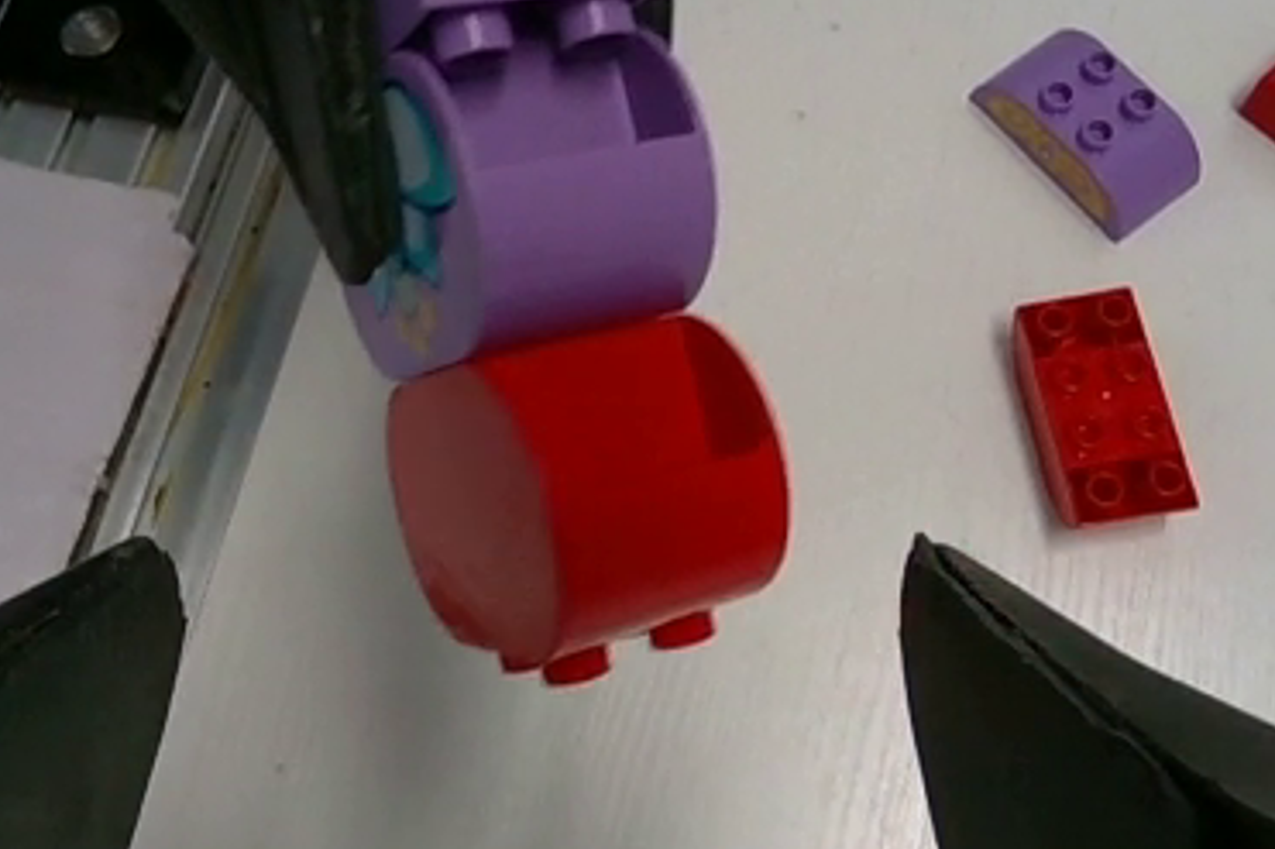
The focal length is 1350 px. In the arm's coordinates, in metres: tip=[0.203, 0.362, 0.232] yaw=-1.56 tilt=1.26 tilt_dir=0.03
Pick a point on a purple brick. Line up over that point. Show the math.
Purple brick: at (1070, 104)
Where the gripper would land: (549, 604)
Gap right in the picture ≈ 0.129 m
Gap up in the picture ≈ 0.186 m
Picture right, in the arm's axes = (cos(yaw), sin(yaw)) = (cos(-1.56), sin(-1.56)) = (0.011, -1.000)
Picture up, in the arm's axes = (-sin(yaw), cos(yaw)) = (1.000, 0.011)
Move = gap right × picture right + gap up × picture up = 0.129 × (0.011, -1.000) + 0.186 × (1.000, 0.011) = (0.187, -0.127) m
Goal = tip + move = (0.203, 0.362) + (0.187, -0.127) = (0.390, 0.235) m
Length of the move = √(0.187² + (-0.127)²) = 0.226 m
Lined up before the move (within 0.02 m)? 0.226 ≥ 0.02, so no
